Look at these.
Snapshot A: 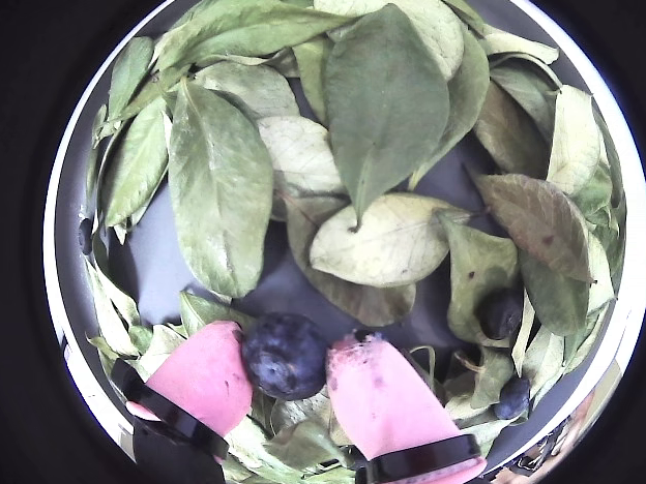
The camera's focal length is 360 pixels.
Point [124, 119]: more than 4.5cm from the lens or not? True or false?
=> True
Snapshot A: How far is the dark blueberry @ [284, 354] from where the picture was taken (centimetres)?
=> Looks like 9.0cm.
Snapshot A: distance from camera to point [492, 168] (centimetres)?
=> Looks like 11.3cm.
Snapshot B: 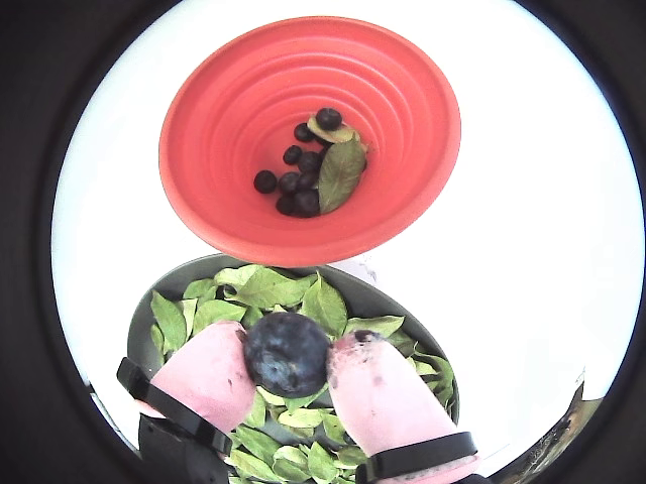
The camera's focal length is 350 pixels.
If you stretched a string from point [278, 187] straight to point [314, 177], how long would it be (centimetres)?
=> The distance is about 2.2cm.
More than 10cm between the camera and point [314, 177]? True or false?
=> True
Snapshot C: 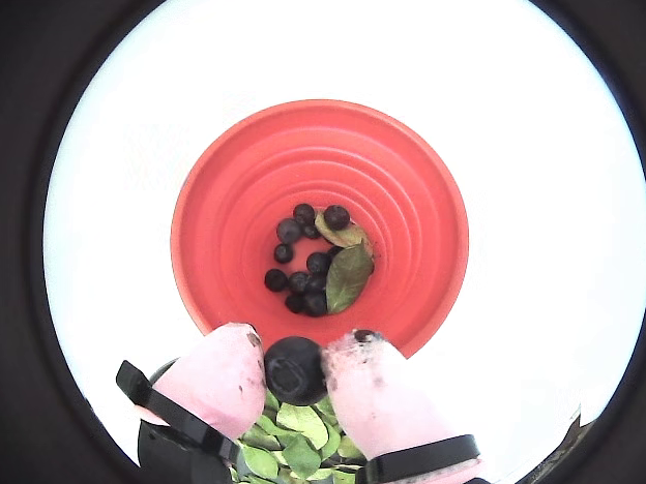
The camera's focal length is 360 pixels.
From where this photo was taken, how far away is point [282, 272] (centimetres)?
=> About 20.7cm from the camera.
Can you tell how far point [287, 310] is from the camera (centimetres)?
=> Estimated at 20.1cm.
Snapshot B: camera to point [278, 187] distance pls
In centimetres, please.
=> About 19.5cm.
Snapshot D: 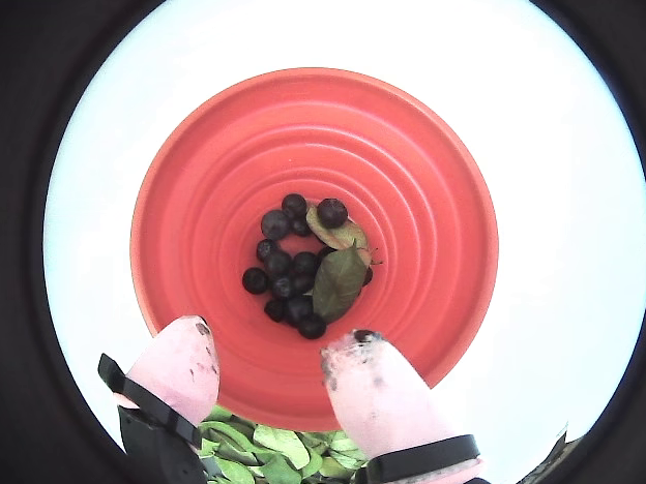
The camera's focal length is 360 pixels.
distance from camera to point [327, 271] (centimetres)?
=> It's about 15.6cm away.
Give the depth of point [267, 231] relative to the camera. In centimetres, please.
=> Around 17.7cm.
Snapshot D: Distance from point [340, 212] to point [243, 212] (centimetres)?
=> My estimate is 4.9cm.
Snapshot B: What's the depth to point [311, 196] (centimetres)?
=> Roughly 18.3cm from the viewpoint.
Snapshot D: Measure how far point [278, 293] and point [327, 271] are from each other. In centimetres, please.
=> I'd say 3.0cm.
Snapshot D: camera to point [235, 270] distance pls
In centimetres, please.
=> The camera is 17.7cm from point [235, 270].
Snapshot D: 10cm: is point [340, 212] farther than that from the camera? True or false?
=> True
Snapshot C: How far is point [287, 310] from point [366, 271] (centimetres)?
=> Straight line: 5.0cm.
